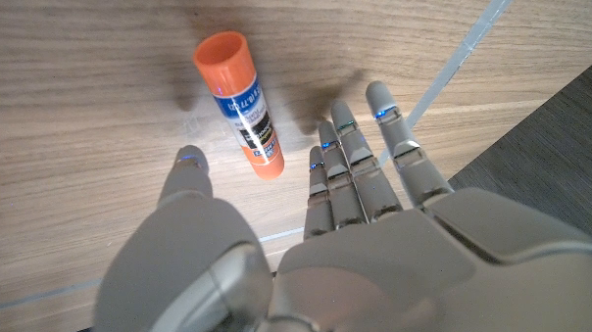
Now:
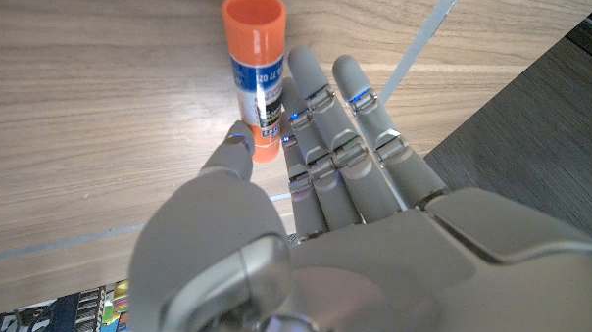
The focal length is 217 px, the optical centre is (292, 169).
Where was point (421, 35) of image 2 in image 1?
[435, 85]
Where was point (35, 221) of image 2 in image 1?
[61, 268]
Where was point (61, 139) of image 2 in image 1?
[89, 200]
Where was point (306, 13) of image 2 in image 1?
[320, 80]
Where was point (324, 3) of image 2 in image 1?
[338, 70]
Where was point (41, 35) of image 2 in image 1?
[79, 122]
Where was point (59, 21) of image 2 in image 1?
[95, 110]
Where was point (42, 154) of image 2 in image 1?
[72, 213]
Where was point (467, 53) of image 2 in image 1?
[482, 95]
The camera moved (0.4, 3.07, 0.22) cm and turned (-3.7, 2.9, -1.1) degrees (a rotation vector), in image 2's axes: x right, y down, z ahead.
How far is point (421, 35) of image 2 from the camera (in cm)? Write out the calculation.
Match in image 1: (435, 85)
Lens distortion: small, but non-square pixels can throw off triangulation
Depth ~ 19.5 cm
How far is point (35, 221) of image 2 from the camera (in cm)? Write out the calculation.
Match in image 1: (61, 268)
Lens distortion: small, but non-square pixels can throw off triangulation
Depth ~ 24.0 cm
